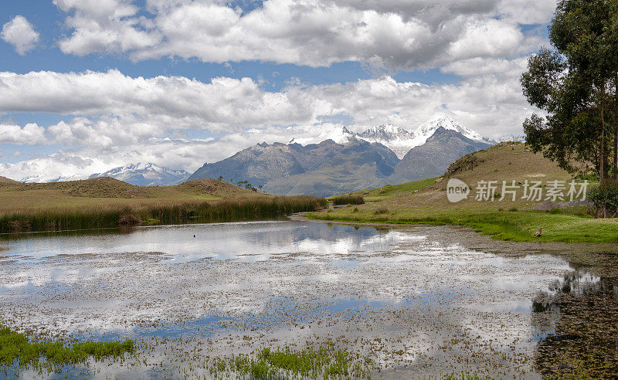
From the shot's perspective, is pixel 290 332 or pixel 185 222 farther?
pixel 185 222

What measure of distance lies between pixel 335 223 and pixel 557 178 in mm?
37832

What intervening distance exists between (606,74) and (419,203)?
42.5 meters

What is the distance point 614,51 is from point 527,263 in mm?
25120

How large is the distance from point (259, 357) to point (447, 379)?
5601mm

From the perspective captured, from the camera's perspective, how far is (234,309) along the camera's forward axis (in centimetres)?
1888

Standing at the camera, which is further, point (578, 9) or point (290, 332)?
point (578, 9)

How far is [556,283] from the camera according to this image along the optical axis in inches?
824

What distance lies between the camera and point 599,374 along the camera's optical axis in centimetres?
1088

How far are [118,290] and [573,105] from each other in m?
46.5

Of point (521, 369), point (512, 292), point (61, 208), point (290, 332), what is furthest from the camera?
point (61, 208)

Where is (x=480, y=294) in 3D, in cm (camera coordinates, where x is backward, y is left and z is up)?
(-1967, -816, -497)

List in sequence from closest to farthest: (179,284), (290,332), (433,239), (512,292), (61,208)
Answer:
(290,332) → (512,292) → (179,284) → (433,239) → (61,208)

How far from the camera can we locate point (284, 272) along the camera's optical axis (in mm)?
27406

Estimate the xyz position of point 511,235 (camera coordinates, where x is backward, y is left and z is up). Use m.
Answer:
(-39.19, -19.17, -4.27)

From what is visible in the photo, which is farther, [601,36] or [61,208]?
[61,208]

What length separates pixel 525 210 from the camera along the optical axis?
55.3 meters

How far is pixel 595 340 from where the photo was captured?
43.2 ft

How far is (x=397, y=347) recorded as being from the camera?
44.4 feet

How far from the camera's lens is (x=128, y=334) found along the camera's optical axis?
15930mm

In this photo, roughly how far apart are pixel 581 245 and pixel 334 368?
29246 mm

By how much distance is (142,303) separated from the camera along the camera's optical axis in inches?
811

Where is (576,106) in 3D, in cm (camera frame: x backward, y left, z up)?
(-4475, -2889, 896)
